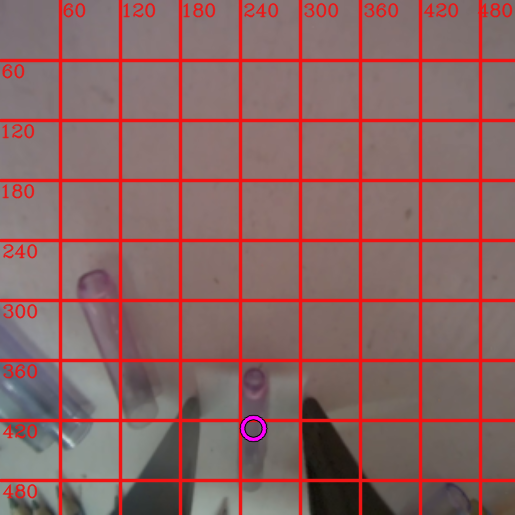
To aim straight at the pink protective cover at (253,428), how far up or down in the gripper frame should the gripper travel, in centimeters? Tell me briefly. 0.5 cm down relative to the gripper axis.
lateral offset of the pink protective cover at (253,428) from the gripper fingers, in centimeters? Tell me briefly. Something like 0.1 cm to the right.
